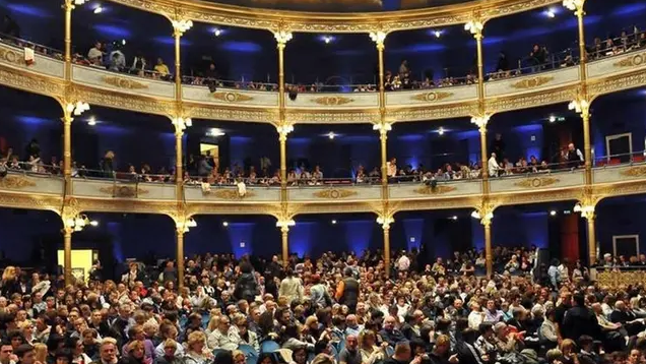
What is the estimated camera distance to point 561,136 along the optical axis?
1289 inches

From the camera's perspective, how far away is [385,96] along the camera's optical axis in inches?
1303

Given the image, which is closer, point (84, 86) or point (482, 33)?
point (84, 86)

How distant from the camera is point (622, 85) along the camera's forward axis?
27.8 m

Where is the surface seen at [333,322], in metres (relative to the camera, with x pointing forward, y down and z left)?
(13.25, 2.36, -0.18)

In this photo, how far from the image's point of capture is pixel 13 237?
2870 cm

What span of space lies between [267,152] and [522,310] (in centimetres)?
2354

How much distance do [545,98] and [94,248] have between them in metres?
18.5

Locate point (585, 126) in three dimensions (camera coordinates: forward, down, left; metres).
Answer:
(28.81, -2.06, -9.77)

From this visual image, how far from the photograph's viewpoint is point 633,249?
30.5 m

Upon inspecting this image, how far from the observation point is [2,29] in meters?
27.8

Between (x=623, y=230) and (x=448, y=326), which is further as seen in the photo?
(x=623, y=230)

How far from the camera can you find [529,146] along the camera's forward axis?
34140mm

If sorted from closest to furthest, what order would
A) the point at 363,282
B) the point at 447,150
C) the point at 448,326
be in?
the point at 448,326, the point at 363,282, the point at 447,150

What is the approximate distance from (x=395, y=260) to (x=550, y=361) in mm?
23896

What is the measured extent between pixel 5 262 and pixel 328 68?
17.0m

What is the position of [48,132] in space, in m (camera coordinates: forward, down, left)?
(30.11, -1.85, 10.30)

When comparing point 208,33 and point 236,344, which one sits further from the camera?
point 208,33

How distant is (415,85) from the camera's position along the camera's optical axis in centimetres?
3325

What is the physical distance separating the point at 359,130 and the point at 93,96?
485 inches

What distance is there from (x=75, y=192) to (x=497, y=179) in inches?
623

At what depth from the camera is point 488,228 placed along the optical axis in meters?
30.8

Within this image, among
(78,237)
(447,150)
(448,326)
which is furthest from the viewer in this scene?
(447,150)
